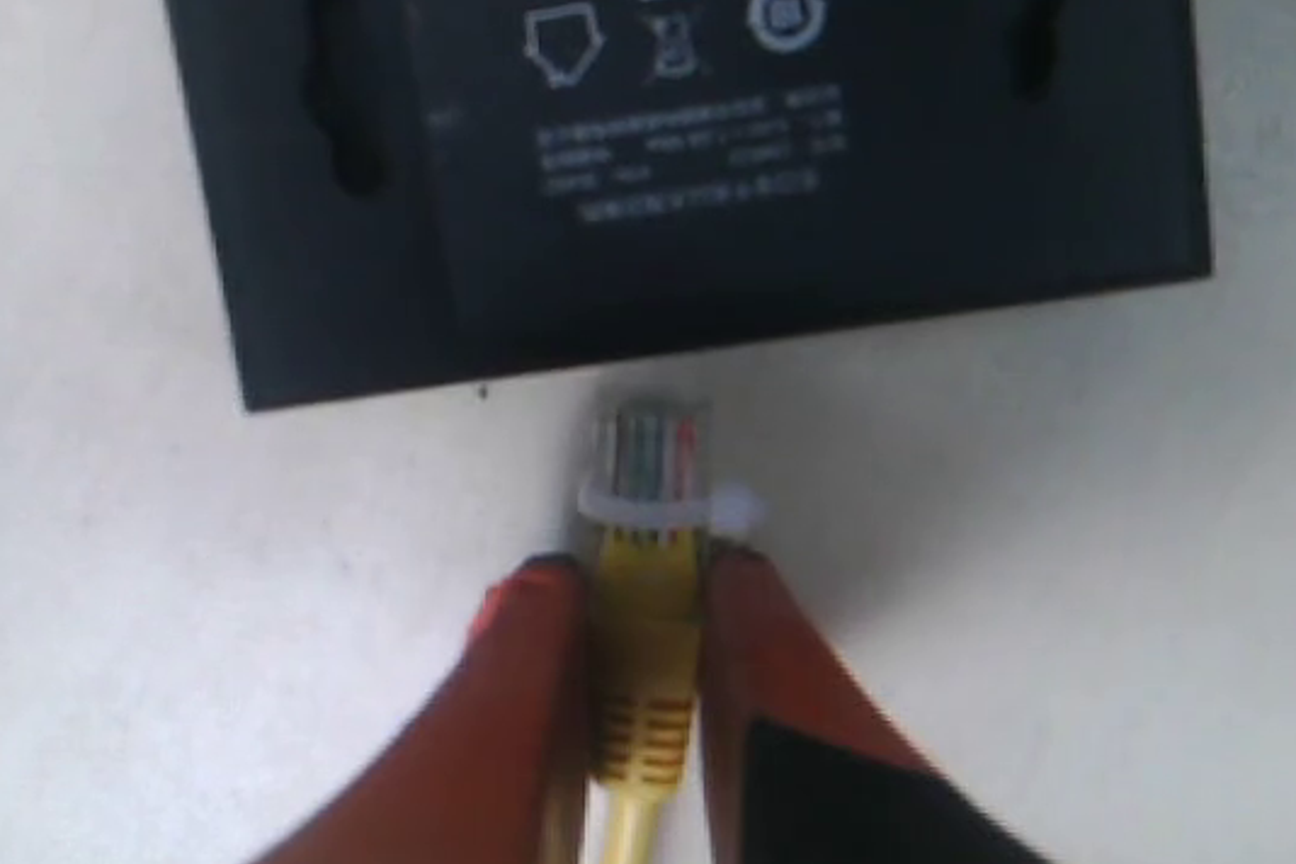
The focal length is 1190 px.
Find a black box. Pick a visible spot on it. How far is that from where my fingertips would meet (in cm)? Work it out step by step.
Where the fingertips would meet: pixel (651, 641), depth ≈ 12.0 cm
Black box: pixel (566, 78), depth ≈ 9.7 cm
Ahead = object depth - fingertip depth = 9.7 - 12.0 = -2.3 cm
Right of the fingertips ≈ -0.7 cm
Down from the fingertips ≈ -5.2 cm
Distance = √(ahead² + right² + down²) = √((-2.3)² + (-0.7)² + (-5.2)²) = 5.7 cm
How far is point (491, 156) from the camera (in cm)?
9.8
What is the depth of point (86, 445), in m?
0.127
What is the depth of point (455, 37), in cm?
9.7
